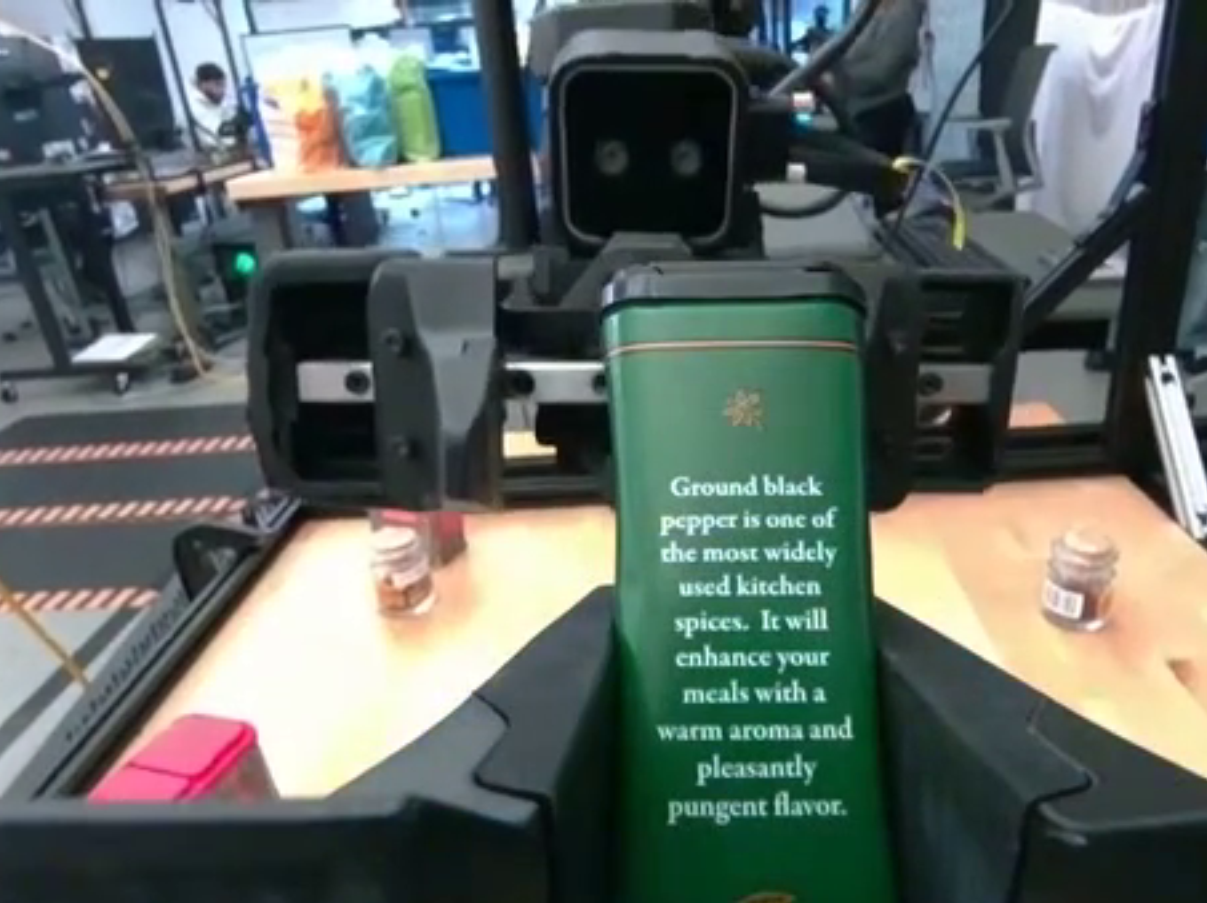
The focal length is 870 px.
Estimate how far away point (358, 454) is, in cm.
22.3
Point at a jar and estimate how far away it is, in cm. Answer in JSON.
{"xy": [1077, 595], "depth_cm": 54.4}
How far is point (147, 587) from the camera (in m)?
2.339
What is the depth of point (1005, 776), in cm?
6.4
